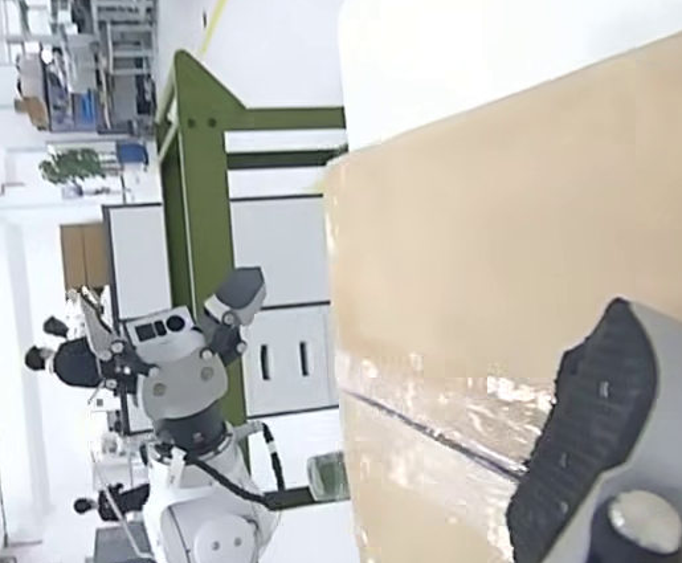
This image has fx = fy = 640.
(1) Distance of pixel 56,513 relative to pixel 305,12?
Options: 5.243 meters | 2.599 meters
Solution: 5.243 meters
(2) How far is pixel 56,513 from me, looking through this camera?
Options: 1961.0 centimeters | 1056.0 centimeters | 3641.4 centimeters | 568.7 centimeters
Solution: 568.7 centimeters
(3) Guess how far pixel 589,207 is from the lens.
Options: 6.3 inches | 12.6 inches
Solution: 6.3 inches
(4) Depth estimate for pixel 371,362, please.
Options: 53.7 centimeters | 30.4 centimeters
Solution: 30.4 centimeters
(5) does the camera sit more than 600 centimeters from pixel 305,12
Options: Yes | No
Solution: No
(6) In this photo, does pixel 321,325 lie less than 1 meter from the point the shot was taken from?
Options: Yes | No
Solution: No
